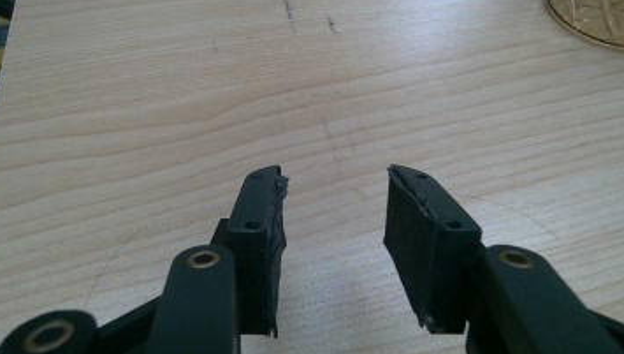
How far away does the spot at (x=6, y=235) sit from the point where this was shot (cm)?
approximately 14.2 cm

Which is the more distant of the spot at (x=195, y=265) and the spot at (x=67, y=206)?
the spot at (x=67, y=206)

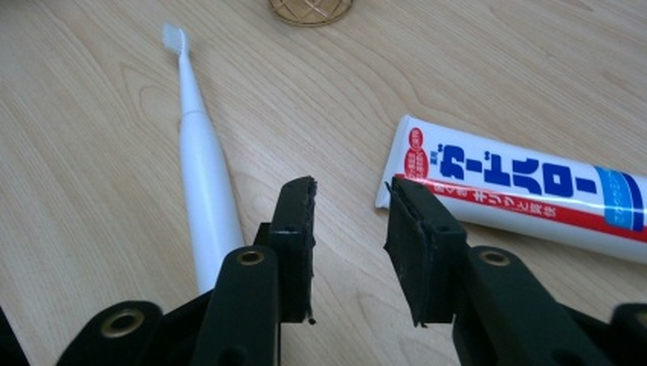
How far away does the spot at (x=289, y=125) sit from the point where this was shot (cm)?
approximately 21.1 cm

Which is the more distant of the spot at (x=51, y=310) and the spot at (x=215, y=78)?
the spot at (x=215, y=78)

